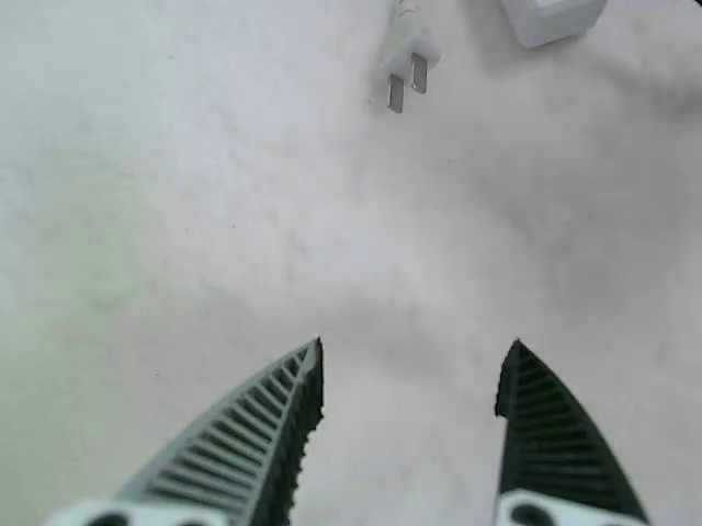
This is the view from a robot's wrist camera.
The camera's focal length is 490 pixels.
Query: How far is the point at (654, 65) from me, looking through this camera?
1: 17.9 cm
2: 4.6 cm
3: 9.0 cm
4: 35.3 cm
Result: 1
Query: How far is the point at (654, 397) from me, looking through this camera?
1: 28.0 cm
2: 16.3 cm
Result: 2
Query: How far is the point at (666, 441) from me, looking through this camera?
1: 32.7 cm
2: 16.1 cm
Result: 2
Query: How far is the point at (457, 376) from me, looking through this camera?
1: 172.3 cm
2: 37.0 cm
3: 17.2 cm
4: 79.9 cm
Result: 3
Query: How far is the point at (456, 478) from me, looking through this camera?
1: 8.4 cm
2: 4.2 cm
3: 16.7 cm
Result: 3
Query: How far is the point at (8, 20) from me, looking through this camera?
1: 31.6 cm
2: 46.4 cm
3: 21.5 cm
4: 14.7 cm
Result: 3
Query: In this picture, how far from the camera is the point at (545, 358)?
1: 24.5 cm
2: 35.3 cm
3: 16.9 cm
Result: 3
